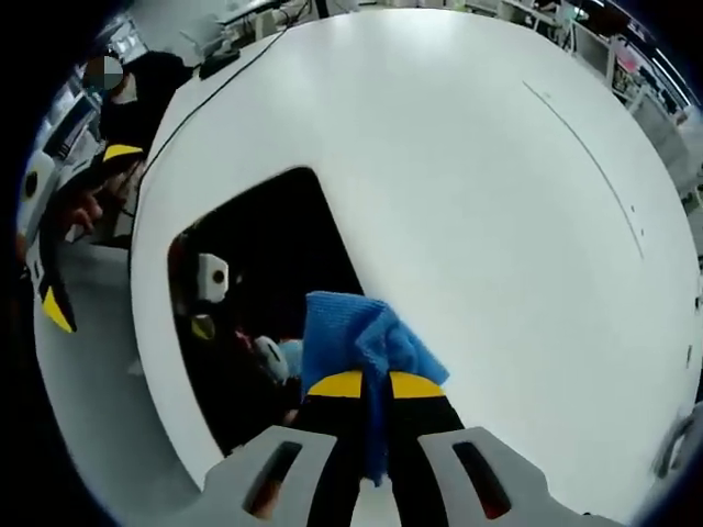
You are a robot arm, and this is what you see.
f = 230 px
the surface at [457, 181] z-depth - 15.9 centimeters
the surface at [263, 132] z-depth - 18.9 centimeters
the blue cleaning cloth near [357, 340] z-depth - 11.3 centimeters
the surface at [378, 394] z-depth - 9.5 centimeters
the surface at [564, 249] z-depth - 14.1 centimeters
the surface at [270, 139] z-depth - 18.4 centimeters
